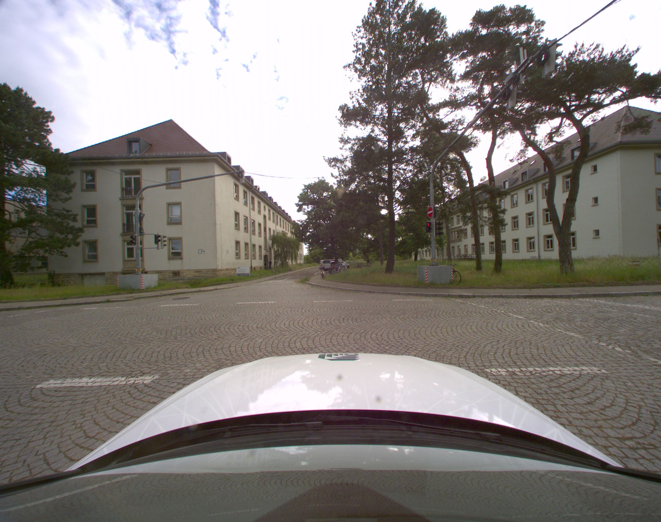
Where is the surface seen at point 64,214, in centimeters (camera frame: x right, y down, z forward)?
(-2424, -396, 2214)

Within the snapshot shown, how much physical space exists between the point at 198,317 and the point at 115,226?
25432 mm

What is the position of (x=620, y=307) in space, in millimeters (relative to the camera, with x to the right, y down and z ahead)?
(8055, 1320, 6972)

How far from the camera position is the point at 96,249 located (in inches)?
961

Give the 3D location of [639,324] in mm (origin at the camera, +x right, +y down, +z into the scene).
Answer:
(6291, 1322, 5117)

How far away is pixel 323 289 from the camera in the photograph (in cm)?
1375

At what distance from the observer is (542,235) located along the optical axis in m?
33.8

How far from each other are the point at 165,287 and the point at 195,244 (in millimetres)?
9607

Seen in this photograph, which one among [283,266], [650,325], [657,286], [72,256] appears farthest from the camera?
[283,266]

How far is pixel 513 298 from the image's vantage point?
9.37 m

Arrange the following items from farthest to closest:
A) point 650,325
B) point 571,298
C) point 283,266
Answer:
point 283,266, point 571,298, point 650,325

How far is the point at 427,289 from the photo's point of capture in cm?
1174

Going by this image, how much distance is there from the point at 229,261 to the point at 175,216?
22.0 ft

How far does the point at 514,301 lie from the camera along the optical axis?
851cm

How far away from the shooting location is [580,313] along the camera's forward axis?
20.6ft

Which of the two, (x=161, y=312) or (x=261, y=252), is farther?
(x=261, y=252)

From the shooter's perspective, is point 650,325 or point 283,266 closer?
point 650,325

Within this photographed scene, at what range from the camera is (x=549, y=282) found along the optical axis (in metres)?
11.6

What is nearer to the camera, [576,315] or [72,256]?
[576,315]

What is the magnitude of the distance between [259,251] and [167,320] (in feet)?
105

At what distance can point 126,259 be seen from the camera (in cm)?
2465

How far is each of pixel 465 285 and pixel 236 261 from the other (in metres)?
25.0

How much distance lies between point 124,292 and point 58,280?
18.5 metres
